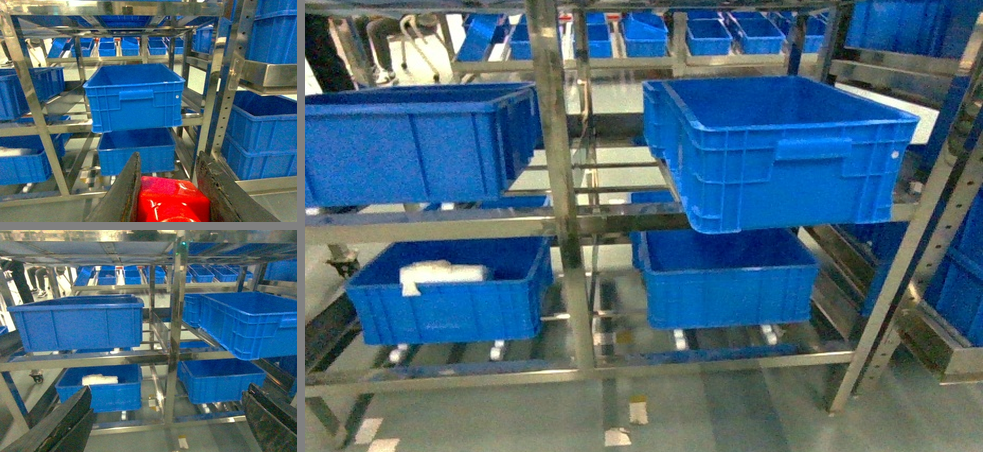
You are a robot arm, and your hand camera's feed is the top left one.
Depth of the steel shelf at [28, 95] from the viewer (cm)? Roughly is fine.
Roughly 63 cm.
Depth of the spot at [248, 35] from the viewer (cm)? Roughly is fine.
Roughly 66 cm.
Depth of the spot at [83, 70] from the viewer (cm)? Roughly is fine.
Roughly 132 cm.
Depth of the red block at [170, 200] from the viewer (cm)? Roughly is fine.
Roughly 8 cm.
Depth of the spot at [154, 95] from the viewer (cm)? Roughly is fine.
Roughly 59 cm.
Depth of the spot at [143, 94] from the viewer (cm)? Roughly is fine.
Roughly 58 cm.
